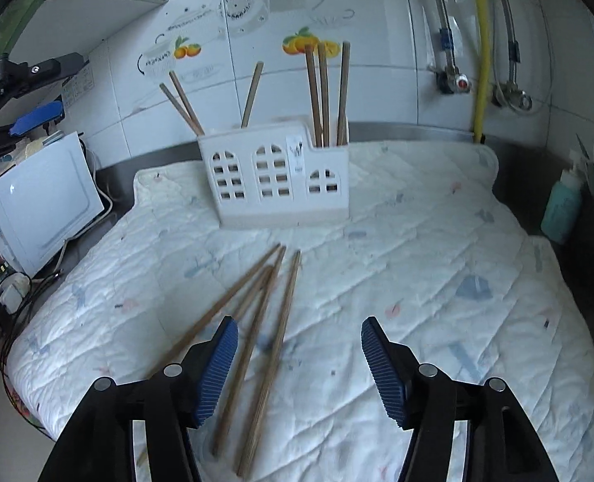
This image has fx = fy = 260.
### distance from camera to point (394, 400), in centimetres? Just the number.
7

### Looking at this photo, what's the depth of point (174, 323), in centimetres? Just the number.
23

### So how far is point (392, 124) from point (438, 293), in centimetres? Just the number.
32

